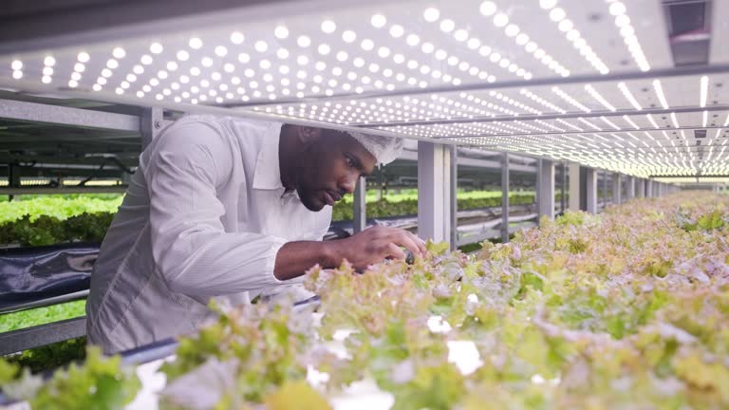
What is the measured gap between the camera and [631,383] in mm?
881

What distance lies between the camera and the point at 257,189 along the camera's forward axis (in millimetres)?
2584

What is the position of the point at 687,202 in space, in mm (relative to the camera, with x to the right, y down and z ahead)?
(3926, -29, 6926)

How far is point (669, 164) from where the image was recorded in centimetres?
768

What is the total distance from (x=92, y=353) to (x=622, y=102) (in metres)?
1.78

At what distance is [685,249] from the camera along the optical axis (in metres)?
2.34

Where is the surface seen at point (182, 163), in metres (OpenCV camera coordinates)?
(-0.66, -0.15, 2.06)

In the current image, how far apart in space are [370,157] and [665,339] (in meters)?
1.61

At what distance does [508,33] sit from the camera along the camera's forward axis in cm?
117

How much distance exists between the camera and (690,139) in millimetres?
3783

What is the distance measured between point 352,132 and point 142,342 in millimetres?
1251

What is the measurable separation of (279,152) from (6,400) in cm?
171

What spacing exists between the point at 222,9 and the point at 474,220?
7.89 m

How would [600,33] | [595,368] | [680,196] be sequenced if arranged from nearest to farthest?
1. [595,368]
2. [600,33]
3. [680,196]

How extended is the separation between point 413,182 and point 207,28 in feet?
36.6

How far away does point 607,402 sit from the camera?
0.85 meters

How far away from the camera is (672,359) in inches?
40.4

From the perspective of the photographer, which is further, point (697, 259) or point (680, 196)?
point (680, 196)

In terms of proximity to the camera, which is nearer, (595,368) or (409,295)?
(595,368)

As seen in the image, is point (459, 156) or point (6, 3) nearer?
point (6, 3)

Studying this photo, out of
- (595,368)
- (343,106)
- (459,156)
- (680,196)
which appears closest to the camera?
(595,368)

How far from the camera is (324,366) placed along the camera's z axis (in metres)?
1.12

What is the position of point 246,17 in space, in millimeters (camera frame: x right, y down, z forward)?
(-181, -287, 874)
